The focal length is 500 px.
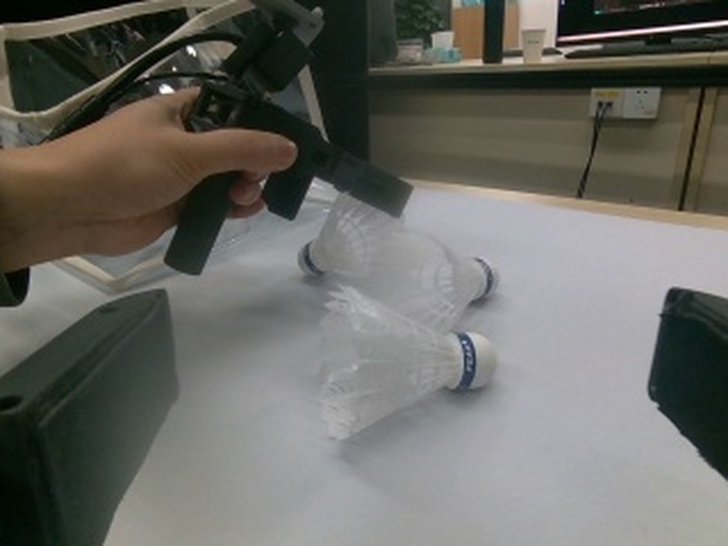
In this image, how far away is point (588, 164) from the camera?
1.450 m

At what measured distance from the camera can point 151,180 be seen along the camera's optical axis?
0.241 meters

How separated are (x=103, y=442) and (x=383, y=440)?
0.492 ft

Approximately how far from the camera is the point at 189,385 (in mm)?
250

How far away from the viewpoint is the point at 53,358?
6.6 centimetres

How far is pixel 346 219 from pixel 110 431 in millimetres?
251

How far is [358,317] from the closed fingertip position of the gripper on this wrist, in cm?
8.4

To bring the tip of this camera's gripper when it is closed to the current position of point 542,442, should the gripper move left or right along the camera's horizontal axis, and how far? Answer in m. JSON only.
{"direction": "right", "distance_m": 0.062}

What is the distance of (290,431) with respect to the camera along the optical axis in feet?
0.703

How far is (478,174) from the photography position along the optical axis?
66.15 inches

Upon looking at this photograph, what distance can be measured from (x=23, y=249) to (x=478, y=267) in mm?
238

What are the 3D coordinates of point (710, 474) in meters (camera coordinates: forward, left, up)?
(0.175, -0.125, -0.073)

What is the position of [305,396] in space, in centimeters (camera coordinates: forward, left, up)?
(23.4, 2.7, -5.9)

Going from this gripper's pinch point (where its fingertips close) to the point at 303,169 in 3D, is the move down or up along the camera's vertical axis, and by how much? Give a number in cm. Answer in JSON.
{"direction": "up", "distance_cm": 6.6}

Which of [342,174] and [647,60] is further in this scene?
[647,60]

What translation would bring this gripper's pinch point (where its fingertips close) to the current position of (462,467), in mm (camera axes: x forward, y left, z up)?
(76, -28, -66)

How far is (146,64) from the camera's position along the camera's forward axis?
29.2 cm

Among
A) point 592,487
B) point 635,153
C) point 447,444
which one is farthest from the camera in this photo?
point 635,153

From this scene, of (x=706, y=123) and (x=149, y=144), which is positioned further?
(x=706, y=123)

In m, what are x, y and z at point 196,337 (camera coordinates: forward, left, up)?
(0.293, 0.099, -0.039)

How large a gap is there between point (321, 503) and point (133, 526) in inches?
2.68

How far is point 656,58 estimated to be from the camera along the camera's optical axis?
1258mm

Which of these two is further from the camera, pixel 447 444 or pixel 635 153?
pixel 635 153

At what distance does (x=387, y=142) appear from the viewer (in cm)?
186.0

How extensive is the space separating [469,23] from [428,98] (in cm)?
55.5

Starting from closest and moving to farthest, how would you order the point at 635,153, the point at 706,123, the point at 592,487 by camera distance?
the point at 592,487, the point at 706,123, the point at 635,153

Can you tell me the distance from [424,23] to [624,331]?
83.81 inches
